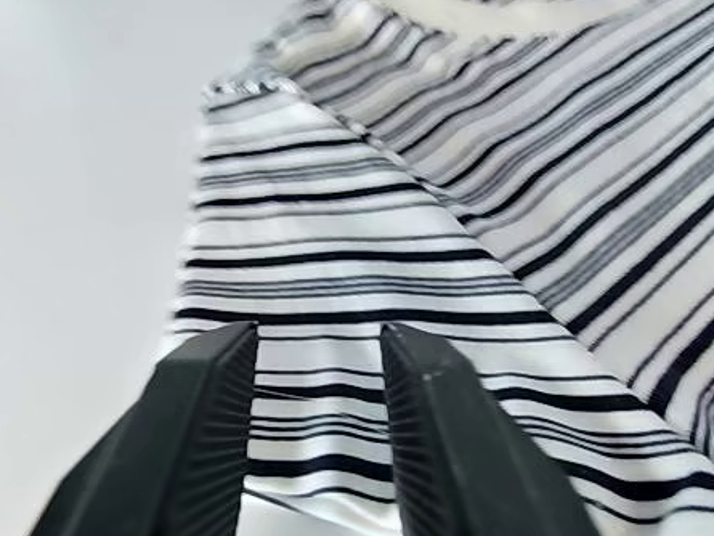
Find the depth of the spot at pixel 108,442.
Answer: 5.8 centimetres
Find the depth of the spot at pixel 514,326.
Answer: 14.0 centimetres
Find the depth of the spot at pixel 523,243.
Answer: 16.1 centimetres
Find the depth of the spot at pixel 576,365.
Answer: 13.3 centimetres
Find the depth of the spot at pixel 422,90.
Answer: 20.7 centimetres
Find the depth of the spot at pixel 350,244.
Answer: 15.5 centimetres
